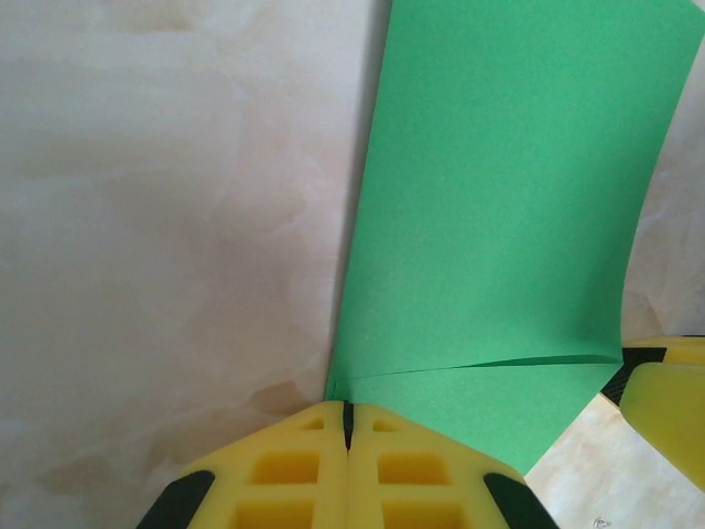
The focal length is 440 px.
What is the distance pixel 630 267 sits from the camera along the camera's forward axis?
0.430 feet

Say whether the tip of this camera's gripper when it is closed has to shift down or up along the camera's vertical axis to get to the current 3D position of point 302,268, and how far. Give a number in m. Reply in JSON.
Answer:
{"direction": "up", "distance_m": 0.034}

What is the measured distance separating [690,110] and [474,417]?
11.1 cm

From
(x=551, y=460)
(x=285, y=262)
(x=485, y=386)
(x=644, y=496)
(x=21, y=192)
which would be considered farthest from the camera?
(x=644, y=496)

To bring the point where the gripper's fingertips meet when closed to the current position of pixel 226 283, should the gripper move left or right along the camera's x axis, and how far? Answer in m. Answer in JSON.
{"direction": "left", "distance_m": 0.022}

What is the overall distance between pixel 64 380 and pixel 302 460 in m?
0.041

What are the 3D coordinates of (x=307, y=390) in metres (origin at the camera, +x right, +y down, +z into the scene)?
(-0.008, 0.025, 0.090)

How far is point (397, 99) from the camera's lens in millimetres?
84

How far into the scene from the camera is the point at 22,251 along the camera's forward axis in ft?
0.209

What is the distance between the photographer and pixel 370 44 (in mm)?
80

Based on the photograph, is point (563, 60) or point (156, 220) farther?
point (563, 60)

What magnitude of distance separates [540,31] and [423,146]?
1.54 inches

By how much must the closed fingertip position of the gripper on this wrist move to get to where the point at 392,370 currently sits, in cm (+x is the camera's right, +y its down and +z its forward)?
(1.0, -1.1, 0.4)

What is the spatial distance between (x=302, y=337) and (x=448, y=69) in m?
0.061

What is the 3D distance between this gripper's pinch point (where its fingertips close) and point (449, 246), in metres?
0.045

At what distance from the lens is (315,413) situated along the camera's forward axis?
0.084m

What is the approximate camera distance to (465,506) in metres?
0.057

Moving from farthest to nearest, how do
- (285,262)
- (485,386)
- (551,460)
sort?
(551,460)
(485,386)
(285,262)

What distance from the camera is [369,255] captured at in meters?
0.089

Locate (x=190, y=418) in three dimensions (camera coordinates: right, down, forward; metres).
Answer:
(-0.029, 0.028, 0.080)

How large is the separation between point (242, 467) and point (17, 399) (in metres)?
0.037

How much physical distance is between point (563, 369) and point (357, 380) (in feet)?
0.221

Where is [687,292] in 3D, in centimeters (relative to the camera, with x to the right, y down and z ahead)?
(11.9, 0.8, 14.9)

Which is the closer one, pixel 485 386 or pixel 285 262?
pixel 285 262

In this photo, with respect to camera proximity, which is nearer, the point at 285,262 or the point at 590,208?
the point at 285,262

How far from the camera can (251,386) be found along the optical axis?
84 mm

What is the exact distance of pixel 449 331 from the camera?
0.337 ft
